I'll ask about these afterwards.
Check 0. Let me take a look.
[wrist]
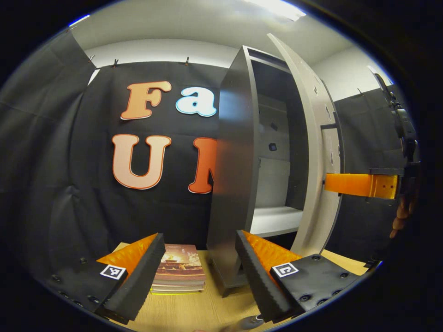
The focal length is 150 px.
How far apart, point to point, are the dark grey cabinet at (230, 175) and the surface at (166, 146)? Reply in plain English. Somewhere around 41.4 centimetres.
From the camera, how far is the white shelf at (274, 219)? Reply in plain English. About 43.1 centimetres.
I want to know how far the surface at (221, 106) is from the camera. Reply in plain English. It's roughly 58.8 centimetres from the lens.
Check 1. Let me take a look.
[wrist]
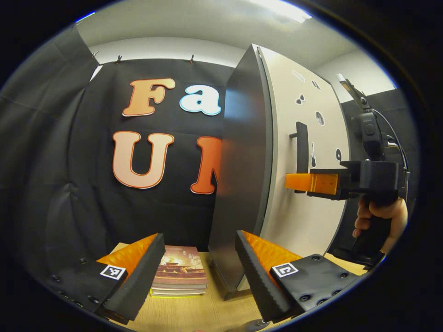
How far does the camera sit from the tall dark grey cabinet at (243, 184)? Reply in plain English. The tall dark grey cabinet at (243, 184) sits about 35.9 centimetres away.
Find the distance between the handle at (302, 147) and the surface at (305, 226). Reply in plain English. They're about 21.3 centimetres apart.
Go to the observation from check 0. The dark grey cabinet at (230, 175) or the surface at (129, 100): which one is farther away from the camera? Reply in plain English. The surface at (129, 100) lies farther out.
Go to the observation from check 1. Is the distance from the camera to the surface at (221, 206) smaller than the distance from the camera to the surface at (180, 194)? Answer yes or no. yes
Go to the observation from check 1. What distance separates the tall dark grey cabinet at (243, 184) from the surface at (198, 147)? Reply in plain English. Somewhere around 40.5 centimetres.
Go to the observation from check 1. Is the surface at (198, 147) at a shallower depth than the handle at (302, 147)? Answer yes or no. no
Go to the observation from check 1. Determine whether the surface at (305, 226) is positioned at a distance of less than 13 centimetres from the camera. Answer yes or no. no
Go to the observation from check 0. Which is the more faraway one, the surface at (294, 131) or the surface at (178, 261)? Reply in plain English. Farther: the surface at (294, 131)
